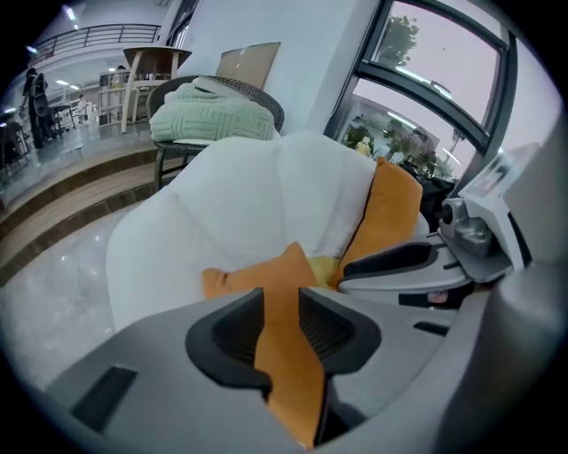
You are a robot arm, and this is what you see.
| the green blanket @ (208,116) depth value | 261 mm |
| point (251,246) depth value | 277 mm |
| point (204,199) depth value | 221 mm |
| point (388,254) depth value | 114 mm |
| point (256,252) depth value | 284 mm |
